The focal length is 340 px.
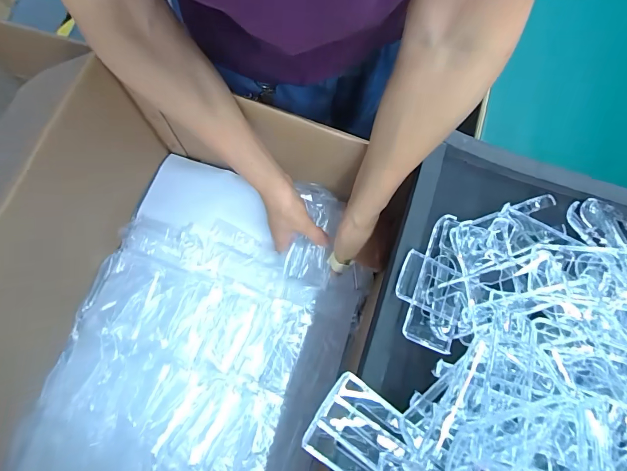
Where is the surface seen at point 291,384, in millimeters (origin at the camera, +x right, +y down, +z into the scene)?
(-30, 204, 472)

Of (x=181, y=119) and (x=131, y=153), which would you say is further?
(x=131, y=153)

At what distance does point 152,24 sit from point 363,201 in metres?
0.23

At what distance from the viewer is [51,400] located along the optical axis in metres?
0.45

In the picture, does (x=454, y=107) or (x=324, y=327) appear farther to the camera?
(x=324, y=327)

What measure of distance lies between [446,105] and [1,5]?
64.06 inches

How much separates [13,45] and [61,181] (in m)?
0.52

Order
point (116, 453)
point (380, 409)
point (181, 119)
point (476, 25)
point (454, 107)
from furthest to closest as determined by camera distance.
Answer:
point (116, 453) > point (181, 119) > point (380, 409) > point (454, 107) > point (476, 25)

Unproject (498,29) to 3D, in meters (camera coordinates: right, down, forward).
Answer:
(0.107, -0.119, 0.199)

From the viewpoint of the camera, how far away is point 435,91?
23.6 cm

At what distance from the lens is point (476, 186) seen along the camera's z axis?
338 millimetres

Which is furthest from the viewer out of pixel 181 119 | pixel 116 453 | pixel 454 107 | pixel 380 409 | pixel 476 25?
pixel 116 453

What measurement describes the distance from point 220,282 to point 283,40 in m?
0.35

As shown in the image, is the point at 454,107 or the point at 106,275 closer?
the point at 454,107

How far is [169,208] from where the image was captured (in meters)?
0.51

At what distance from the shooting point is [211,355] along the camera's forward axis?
47.2 cm

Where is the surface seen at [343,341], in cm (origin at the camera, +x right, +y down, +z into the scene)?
(4.3, 15.4, 49.9)

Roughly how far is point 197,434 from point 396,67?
48.5 cm

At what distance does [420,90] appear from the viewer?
241 millimetres

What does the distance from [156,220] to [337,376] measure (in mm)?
344

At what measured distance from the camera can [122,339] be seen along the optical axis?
46.8 centimetres

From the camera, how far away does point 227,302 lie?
0.49 m

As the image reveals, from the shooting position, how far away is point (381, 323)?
0.29 meters
